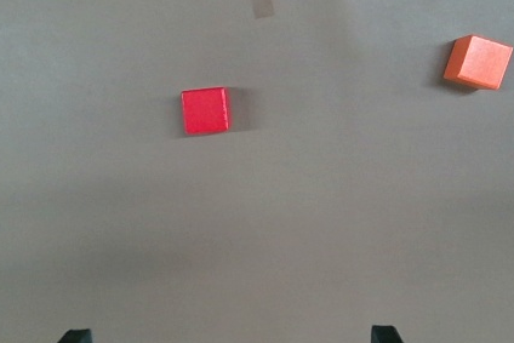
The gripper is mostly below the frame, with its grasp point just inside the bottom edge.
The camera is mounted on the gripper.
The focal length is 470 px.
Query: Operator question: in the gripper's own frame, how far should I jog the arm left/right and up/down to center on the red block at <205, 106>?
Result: It's 5.7 cm to the left and 9.0 cm up in the gripper's frame.
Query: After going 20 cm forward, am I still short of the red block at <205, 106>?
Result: yes
